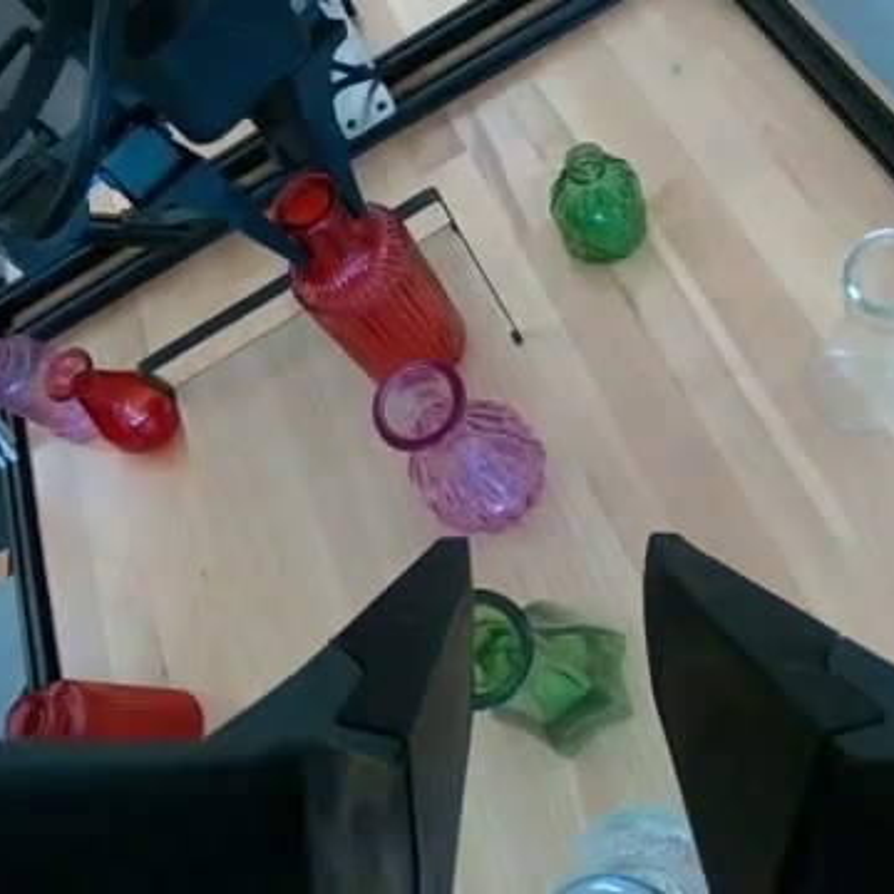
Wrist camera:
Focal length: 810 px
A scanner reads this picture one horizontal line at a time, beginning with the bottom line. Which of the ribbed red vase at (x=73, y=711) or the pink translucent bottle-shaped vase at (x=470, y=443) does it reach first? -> The ribbed red vase
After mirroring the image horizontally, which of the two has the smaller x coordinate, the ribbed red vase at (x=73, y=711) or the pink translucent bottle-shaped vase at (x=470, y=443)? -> The pink translucent bottle-shaped vase
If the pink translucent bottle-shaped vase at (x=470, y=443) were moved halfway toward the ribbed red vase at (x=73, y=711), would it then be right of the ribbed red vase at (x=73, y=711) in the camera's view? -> Yes
